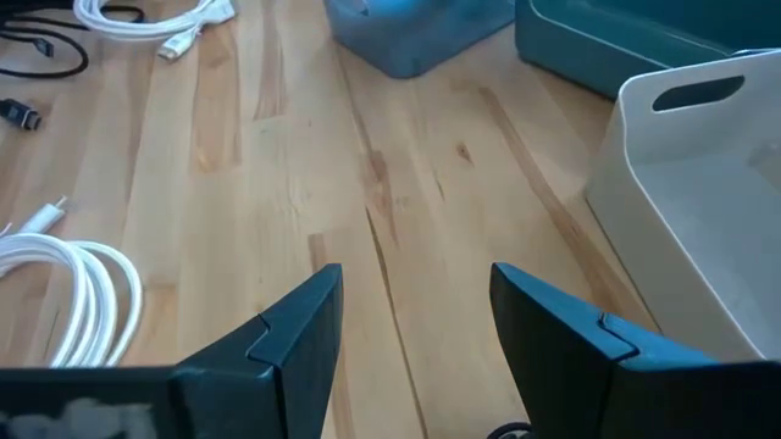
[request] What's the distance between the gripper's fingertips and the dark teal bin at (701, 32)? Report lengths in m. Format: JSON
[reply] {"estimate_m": 0.408}
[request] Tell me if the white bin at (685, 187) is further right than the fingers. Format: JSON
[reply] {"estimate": true}
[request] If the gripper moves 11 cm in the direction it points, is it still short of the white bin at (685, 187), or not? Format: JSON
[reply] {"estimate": true}
